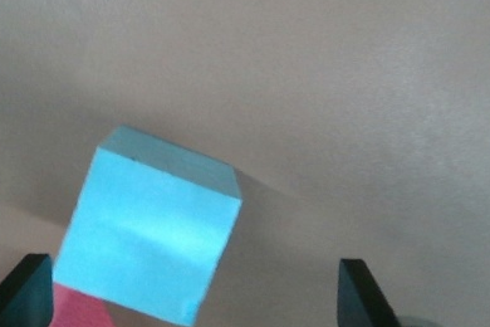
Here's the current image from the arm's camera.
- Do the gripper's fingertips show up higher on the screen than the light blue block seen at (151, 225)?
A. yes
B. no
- B
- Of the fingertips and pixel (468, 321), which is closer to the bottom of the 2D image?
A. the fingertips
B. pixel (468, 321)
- B
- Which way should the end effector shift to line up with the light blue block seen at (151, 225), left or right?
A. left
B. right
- A
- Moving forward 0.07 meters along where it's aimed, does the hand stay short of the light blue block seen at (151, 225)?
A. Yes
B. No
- B
